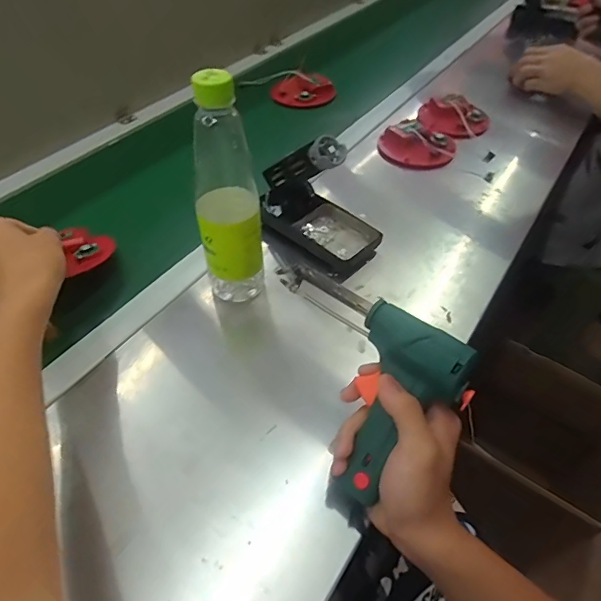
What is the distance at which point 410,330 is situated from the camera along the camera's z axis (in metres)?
0.337

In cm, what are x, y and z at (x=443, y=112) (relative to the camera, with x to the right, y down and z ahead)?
(25.3, -33.1, 79.4)

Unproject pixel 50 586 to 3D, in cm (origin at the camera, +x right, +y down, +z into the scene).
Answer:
(-12.6, 14.4, 21.7)

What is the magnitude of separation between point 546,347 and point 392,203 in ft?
2.739

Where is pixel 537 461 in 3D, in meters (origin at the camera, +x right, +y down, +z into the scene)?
(0.561, 0.383, 1.045)

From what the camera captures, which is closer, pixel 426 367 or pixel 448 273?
pixel 426 367

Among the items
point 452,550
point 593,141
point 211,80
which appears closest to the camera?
point 452,550

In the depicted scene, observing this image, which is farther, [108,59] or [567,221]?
[108,59]

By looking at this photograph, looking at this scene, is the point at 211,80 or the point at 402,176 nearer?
the point at 211,80

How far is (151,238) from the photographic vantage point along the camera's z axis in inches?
22.29

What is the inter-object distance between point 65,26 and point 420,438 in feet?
3.941

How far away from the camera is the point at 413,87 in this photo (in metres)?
0.949

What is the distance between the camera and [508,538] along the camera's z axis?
91.8 centimetres

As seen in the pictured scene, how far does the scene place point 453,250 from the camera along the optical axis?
57.1 cm

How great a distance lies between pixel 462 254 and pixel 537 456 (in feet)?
2.364

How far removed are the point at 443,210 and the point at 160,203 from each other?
1.490 feet

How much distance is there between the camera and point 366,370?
363 millimetres

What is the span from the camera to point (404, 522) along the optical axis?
1.024ft

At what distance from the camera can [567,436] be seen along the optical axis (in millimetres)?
948

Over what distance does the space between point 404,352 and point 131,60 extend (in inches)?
42.88

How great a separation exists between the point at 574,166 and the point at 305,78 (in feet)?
1.853

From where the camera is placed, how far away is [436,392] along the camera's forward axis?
322mm

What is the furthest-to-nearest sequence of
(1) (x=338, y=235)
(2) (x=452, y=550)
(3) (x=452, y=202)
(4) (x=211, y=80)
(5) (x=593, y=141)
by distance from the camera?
(5) (x=593, y=141) > (3) (x=452, y=202) > (1) (x=338, y=235) > (4) (x=211, y=80) > (2) (x=452, y=550)
